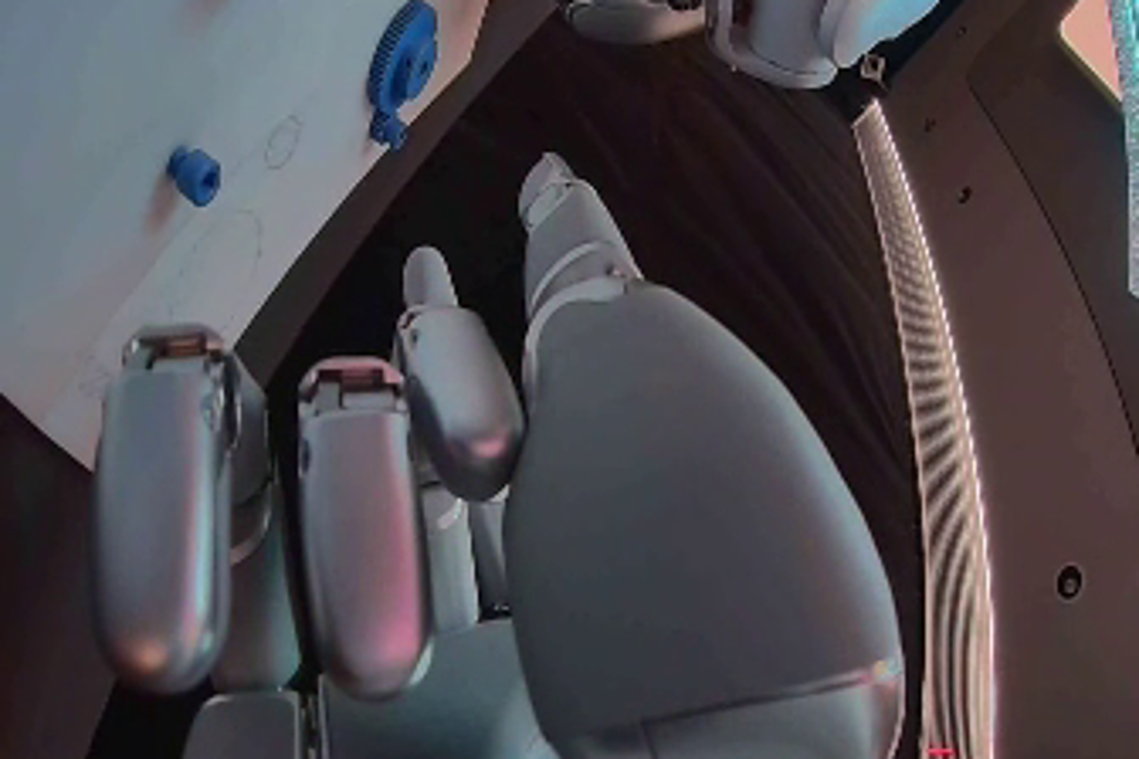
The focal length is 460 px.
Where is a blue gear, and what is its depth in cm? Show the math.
Location: (401, 62)
Opposite edges: (371, 136), (429, 6)
Apparent size = sqrt((429 - 371)^2 + (136 - 6)^2) = 142 px
Actual size: about 7.6 cm
Distance = focal length * actual size / apparent size = 460 * 7.6 / 142 = 24.6 cm
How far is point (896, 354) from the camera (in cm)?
151.5
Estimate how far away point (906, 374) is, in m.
1.52
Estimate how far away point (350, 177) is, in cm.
28.4
